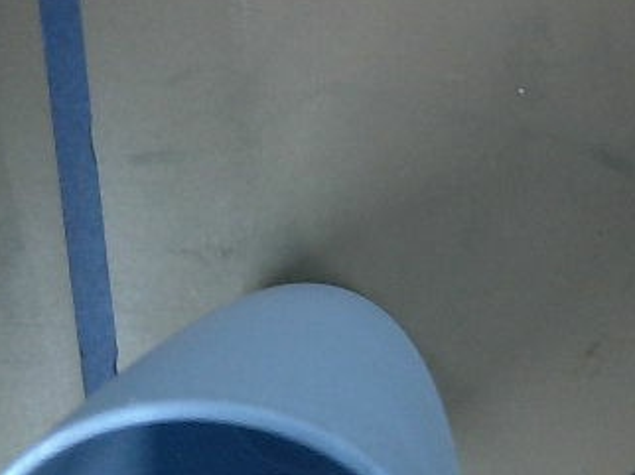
* **camera-to-spot at x=375, y=377 distance:** 15.5 cm
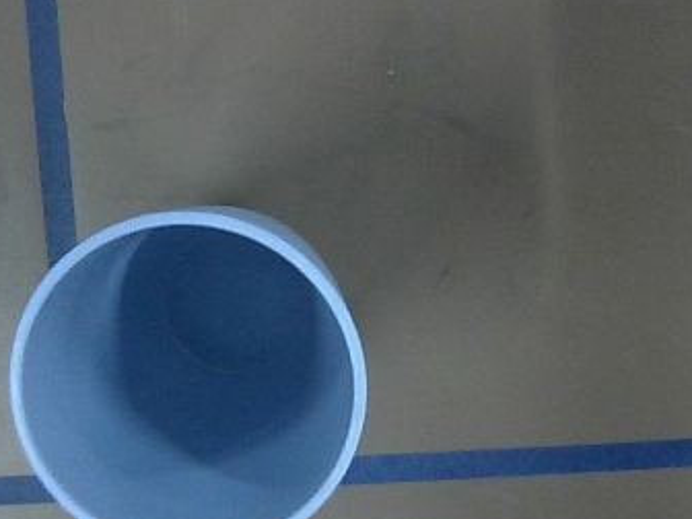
* **camera-to-spot at x=114, y=97 distance:** 30.2 cm
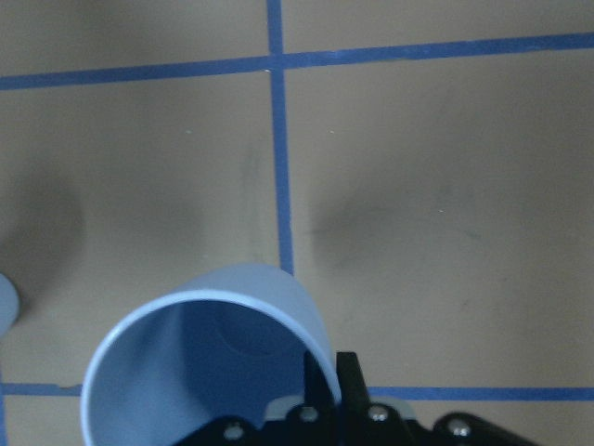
* **camera-to-spot at x=169, y=234 distance:** 31.6 cm
